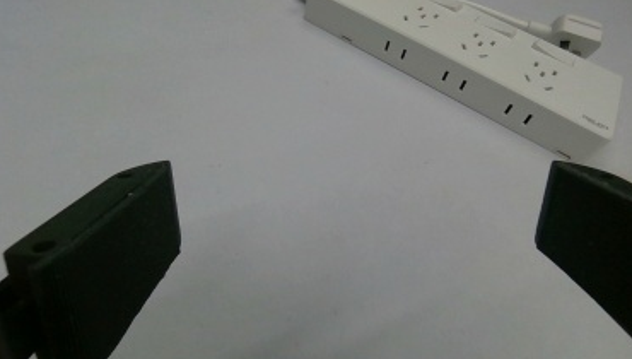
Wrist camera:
**Question:** So how far away from us is the spot at pixel x=508, y=170 in this picture?
Options: 20.5 cm | 209.5 cm | 44.5 cm | 96.5 cm
**Answer:** 20.5 cm

**Question:** How far does the power strip near x=468, y=53 lie from the point of view of this shot?
Options: 88.2 cm | 56.4 cm | 36.1 cm | 23.1 cm
**Answer:** 23.1 cm

**Question:** Please estimate how far the power strip near x=468, y=53 lies from the spot at pixel x=598, y=202.
Options: 10.0 cm | 33.7 cm | 61.7 cm | 18.4 cm
**Answer:** 18.4 cm

**Question:** What's the additional depth of the spot at pixel x=118, y=89 compared with the spot at pixel x=598, y=202?
Options: 23.0 cm | 43.2 cm | 12.2 cm
**Answer:** 12.2 cm

